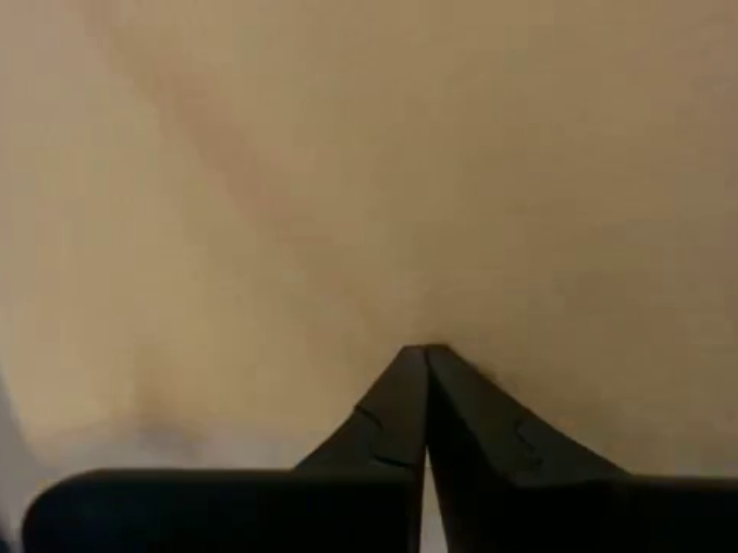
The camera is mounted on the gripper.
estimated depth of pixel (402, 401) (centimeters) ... 7.6
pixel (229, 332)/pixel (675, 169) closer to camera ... pixel (675, 169)
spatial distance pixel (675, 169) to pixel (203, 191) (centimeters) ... 10.5
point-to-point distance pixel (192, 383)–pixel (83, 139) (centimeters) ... 7.9
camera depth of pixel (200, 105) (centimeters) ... 12.1
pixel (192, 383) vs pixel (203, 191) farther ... pixel (192, 383)
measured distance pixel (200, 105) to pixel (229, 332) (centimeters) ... 6.0
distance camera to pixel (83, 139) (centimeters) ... 14.5
